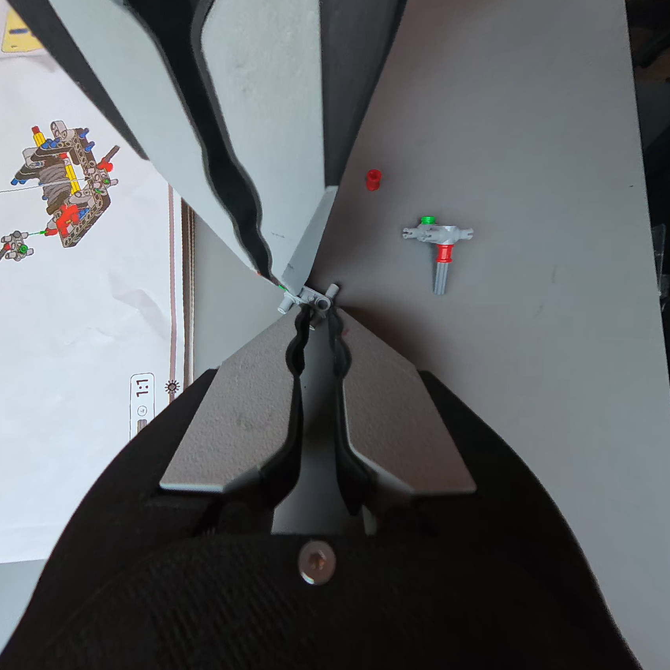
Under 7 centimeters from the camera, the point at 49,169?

no

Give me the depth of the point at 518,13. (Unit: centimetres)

Looking through the camera, the point at 518,13 is about 20.2 centimeters away.

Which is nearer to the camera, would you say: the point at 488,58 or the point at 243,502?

Looking at the point at 488,58 and the point at 243,502, the camera sits closer to the point at 243,502.

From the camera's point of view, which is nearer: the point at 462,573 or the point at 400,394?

The point at 462,573 and the point at 400,394 differ in depth, and the closer of them is the point at 462,573.

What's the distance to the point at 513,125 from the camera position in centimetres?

The distance from the camera to the point at 513,125 is 18.2 centimeters.

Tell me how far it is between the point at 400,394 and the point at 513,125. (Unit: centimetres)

A straight line from the point at 400,394 to the point at 513,125 would be 18.1 centimeters long.

